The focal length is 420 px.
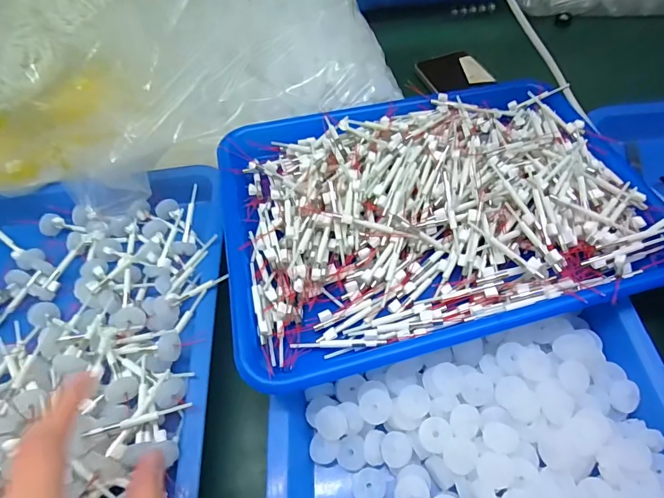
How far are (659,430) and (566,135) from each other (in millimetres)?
242

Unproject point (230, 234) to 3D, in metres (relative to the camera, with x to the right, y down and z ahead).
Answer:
(-0.074, -0.011, 0.327)

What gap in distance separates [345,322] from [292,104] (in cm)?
22.6

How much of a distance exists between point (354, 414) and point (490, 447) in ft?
0.285

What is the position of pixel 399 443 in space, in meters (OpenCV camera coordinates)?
(0.044, 0.125, 0.271)

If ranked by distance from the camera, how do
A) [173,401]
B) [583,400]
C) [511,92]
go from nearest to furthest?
[583,400] < [173,401] < [511,92]

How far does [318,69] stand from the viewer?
40.9cm

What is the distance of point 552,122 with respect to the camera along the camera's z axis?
367 millimetres

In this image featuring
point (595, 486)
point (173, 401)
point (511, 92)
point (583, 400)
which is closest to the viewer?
point (595, 486)

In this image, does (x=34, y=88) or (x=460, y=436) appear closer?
(x=460, y=436)

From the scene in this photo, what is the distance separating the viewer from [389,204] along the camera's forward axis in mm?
321

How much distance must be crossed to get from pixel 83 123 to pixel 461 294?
38.3 cm

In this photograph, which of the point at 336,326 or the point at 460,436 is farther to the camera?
the point at 336,326

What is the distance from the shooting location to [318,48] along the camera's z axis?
16.42 inches

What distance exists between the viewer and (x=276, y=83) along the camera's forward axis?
42.5cm

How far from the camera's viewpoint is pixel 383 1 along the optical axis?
60.9 cm

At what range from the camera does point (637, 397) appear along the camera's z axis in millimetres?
261

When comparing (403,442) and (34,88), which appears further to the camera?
(34,88)

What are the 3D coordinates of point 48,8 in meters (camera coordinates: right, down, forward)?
(-0.278, -0.238, 0.452)

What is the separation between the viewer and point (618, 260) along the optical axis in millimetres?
272

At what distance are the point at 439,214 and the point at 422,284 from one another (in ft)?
0.177

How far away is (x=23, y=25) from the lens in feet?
1.428

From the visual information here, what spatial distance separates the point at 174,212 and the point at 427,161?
0.246m
